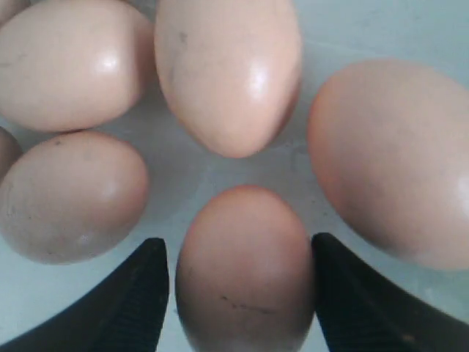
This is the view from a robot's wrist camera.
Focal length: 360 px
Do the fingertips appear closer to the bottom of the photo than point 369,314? no
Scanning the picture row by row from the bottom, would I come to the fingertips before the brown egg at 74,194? yes
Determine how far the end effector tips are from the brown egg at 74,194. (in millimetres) 55
